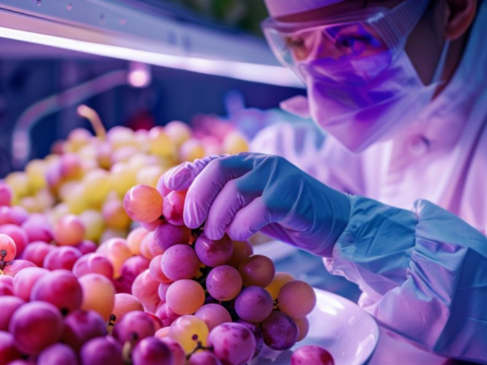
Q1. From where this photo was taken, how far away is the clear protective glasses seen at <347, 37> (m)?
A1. Around 0.754 meters.

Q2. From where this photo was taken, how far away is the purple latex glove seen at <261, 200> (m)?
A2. Around 0.603 meters.

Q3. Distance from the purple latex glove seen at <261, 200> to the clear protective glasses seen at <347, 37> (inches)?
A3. Around 8.9 inches.

